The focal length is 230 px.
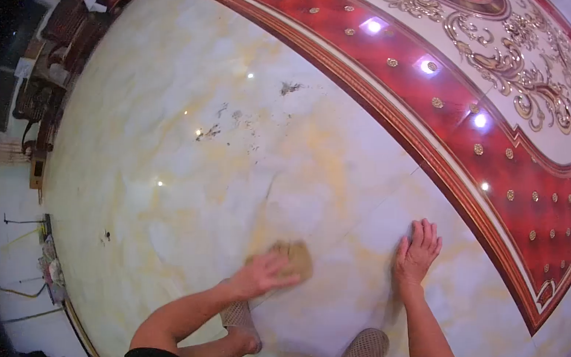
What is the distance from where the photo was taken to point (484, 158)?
0.400m

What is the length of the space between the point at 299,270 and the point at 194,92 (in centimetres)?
63.7

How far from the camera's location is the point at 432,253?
409 mm

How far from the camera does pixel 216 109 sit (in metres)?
0.645

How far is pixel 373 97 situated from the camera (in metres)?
0.502

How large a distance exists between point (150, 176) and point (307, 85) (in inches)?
24.04

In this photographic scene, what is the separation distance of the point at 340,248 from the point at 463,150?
395mm

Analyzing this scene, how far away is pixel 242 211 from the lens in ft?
1.929

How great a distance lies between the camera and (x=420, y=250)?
1.318 feet

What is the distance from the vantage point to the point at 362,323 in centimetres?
45.3

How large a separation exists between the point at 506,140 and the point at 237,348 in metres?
0.938

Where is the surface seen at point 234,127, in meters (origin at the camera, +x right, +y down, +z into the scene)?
(-0.148, -0.143, 0.617)

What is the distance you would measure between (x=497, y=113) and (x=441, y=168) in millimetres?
262

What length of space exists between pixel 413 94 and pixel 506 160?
0.321 m

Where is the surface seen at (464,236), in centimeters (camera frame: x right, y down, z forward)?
(42.1, 13.5, 39.6)

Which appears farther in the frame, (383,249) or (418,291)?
(383,249)

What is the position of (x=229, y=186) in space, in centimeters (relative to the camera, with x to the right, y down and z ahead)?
(-15.3, 1.9, 60.4)

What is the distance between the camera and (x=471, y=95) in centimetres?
41.4

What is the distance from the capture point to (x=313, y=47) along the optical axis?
55.7 cm

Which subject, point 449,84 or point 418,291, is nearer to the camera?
point 418,291
